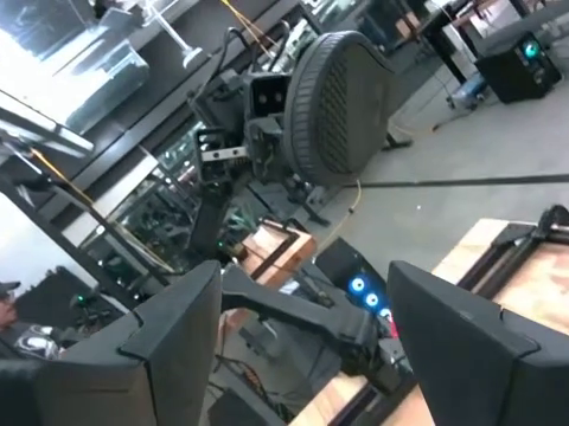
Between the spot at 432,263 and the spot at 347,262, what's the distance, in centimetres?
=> 71.8 centimetres.
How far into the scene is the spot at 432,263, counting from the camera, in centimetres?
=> 255.1 centimetres.
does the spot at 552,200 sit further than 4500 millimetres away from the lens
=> No.
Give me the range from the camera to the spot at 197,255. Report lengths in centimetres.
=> 66.6 centimetres.
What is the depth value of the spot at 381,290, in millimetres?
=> 2144 millimetres.
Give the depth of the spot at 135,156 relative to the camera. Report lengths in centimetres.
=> 483.0 centimetres.
